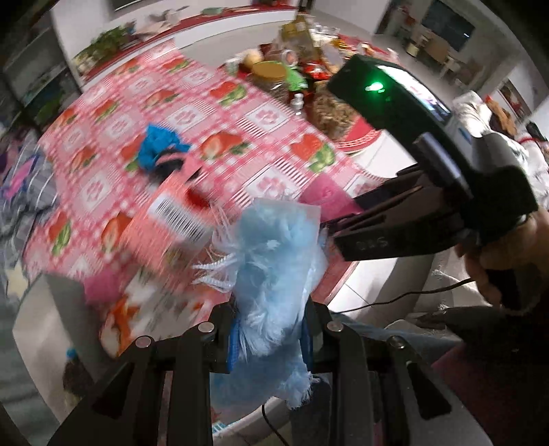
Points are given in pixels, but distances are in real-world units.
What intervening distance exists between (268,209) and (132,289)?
21.9cm

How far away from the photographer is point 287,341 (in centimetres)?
9.2

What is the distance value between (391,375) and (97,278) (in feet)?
1.200

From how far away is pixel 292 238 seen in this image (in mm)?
90

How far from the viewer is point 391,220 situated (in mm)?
91

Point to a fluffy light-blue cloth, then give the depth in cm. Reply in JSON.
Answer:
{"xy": [275, 268], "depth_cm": 9.0}

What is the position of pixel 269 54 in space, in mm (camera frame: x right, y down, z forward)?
(0, -728, 624)

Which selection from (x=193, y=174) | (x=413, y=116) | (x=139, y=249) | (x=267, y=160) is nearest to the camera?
(x=413, y=116)

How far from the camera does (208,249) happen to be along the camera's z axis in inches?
6.02

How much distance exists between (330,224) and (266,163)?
0.228 metres

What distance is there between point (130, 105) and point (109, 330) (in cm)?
51.0

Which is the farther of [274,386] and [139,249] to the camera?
[139,249]

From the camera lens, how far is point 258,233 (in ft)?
0.303

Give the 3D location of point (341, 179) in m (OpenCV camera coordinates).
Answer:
(0.135, -0.100, 0.368)

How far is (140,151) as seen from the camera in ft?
0.973

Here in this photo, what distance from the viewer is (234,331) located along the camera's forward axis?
0.269 ft

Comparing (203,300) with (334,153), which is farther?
(334,153)

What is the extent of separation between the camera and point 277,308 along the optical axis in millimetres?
89
